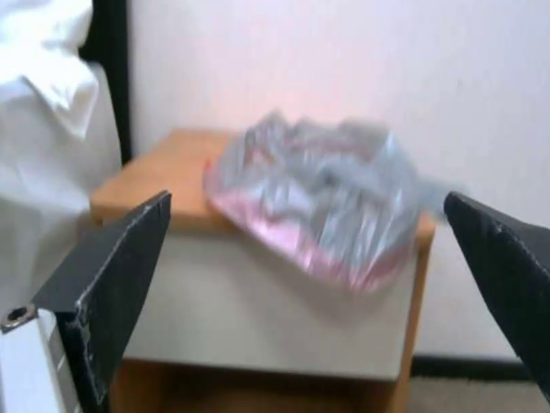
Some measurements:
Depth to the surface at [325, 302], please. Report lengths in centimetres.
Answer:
About 38.4 centimetres from the camera.
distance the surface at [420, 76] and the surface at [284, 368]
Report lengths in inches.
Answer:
Around 19.2 inches.
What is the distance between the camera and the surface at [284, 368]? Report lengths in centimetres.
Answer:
Its depth is about 41.1 centimetres.
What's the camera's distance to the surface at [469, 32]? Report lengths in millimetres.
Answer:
606 millimetres.
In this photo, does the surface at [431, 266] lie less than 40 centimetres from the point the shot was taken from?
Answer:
nope
